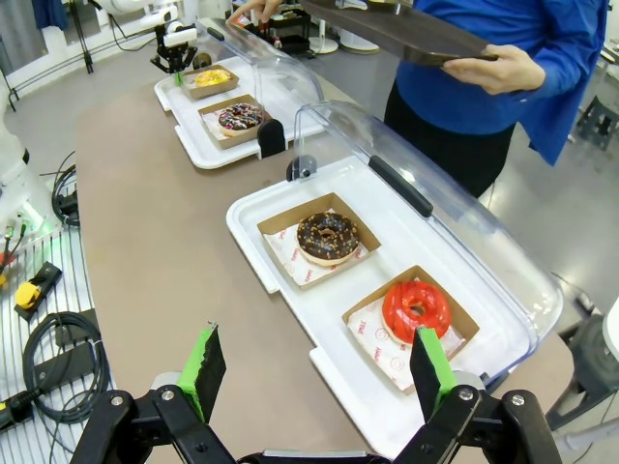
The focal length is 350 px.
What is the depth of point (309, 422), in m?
0.38
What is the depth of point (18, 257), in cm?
68.6
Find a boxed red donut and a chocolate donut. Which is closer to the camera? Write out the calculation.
Boxed red donut: pixel (388, 352), depth: about 43.3 cm
Chocolate donut: pixel (327, 236), depth: about 51.3 cm
Depths: 43.3 < 51.3
Closer: boxed red donut
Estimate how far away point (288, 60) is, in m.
0.59
